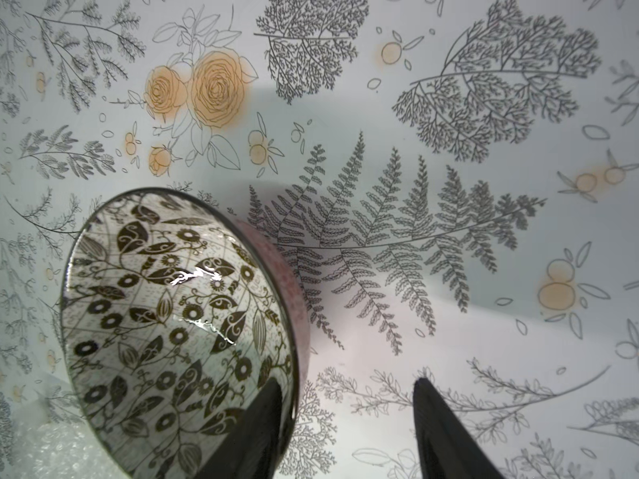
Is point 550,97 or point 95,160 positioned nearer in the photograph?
point 550,97

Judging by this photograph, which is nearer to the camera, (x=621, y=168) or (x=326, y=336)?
(x=621, y=168)

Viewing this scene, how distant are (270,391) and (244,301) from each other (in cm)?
6.9

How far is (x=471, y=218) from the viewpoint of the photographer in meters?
0.110

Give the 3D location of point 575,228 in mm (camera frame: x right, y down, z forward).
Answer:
(101, -4, 96)

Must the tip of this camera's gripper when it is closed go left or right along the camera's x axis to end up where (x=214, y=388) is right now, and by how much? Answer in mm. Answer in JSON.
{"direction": "left", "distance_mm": 63}

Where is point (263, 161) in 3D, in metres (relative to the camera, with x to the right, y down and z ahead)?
(-0.029, -0.039, 0.148)

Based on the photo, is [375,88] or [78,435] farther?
[78,435]

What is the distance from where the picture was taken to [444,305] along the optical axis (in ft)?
0.385

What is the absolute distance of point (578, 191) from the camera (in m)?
0.095

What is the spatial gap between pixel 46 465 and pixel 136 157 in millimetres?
270

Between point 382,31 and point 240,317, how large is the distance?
149 millimetres

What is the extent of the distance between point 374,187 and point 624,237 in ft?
0.319

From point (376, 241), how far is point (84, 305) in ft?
0.442

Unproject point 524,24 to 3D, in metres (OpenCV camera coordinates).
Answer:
(0.081, -0.078, 0.098)

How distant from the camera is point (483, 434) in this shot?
0.376 ft

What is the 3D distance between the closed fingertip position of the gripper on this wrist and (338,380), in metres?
0.050

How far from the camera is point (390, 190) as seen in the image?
123 mm

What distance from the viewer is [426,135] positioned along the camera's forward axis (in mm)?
115

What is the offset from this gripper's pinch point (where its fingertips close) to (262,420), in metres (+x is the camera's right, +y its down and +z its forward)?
(-0.026, -0.002, -0.015)

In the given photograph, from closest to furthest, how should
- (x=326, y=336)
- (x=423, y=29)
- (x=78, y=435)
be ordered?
(x=423, y=29)
(x=326, y=336)
(x=78, y=435)

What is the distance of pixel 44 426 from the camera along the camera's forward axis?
0.825 ft

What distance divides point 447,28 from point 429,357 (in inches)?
5.34

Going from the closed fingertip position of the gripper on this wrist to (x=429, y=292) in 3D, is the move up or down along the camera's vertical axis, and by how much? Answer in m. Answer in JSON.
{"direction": "up", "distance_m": 0.029}

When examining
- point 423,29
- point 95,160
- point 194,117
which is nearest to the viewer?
point 423,29

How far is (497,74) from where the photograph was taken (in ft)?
0.338

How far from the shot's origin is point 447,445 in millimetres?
62
